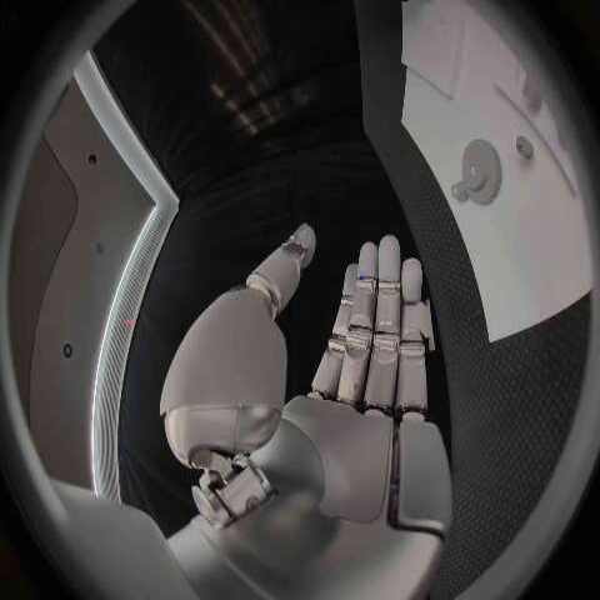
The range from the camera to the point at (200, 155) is 81.8 cm.
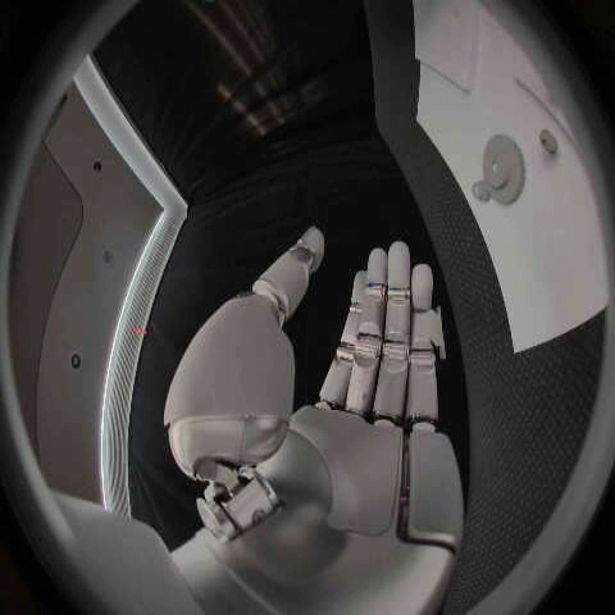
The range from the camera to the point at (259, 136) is 78.8 cm.
